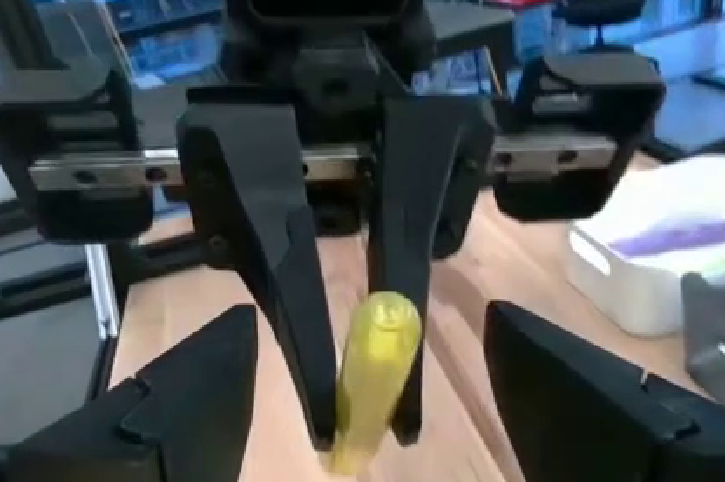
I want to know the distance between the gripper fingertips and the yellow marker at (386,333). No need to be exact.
1 in
